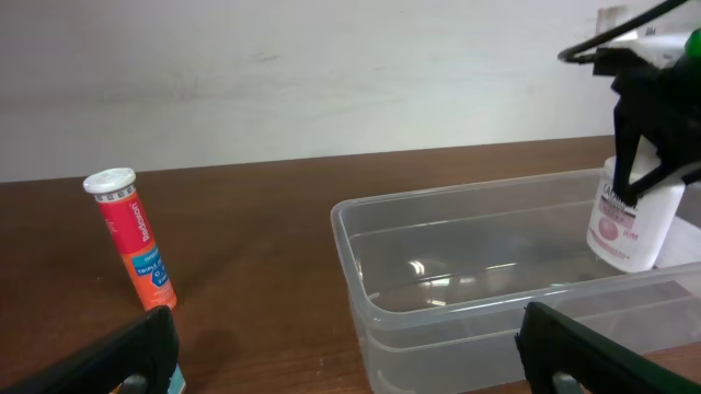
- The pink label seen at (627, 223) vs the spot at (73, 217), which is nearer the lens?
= pink label seen at (627, 223)
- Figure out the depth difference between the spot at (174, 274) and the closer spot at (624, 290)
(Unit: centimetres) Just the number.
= 16.1
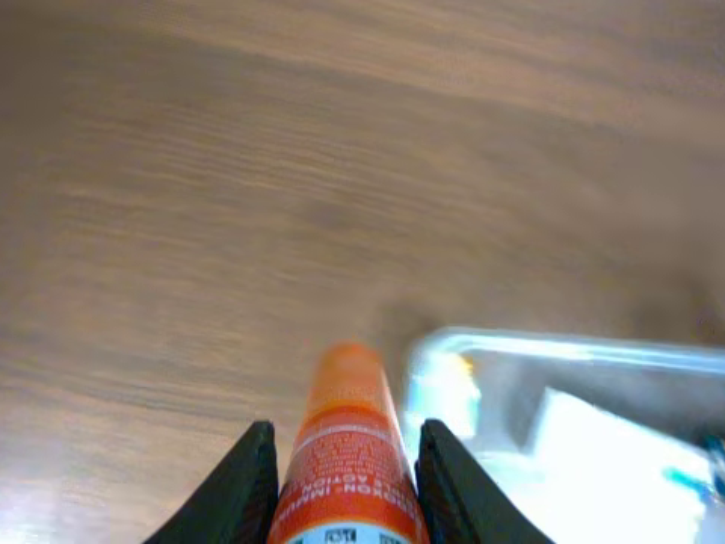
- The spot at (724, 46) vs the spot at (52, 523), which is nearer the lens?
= spot at (52, 523)
